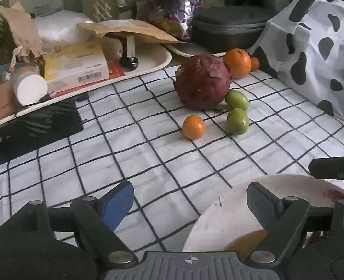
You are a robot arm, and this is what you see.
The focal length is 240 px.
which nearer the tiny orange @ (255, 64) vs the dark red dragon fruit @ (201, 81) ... the dark red dragon fruit
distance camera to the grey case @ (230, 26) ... 40.7 centimeters
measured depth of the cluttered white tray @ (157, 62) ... 42.8 centimeters
